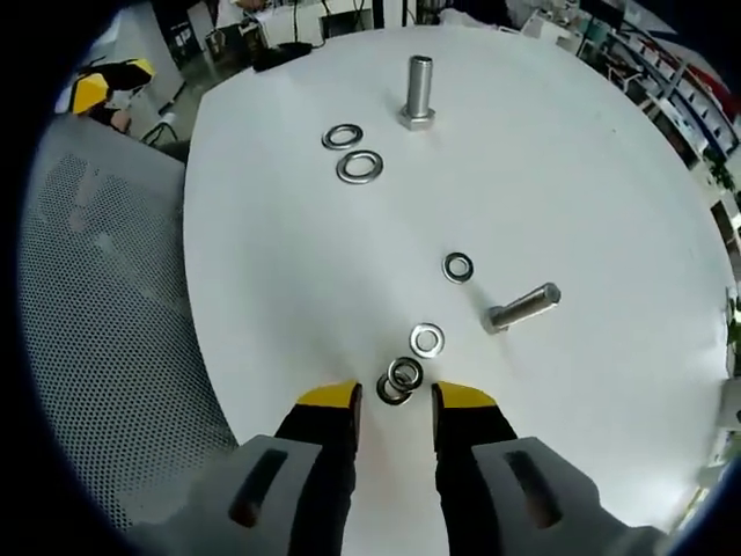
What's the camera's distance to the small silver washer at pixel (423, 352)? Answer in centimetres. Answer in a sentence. Looking through the camera, the small silver washer at pixel (423, 352) is about 13.2cm away.
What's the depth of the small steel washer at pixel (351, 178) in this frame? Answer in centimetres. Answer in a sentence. The camera is separated from the small steel washer at pixel (351, 178) by 17.1cm.
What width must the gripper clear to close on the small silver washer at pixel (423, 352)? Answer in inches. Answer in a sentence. A gripper closing on the small silver washer at pixel (423, 352) needs an opening of about 0.8in.
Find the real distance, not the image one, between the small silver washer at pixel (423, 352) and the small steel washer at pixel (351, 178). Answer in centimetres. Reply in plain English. Straight-line distance, the small silver washer at pixel (423, 352) to the small steel washer at pixel (351, 178): 13.1cm.
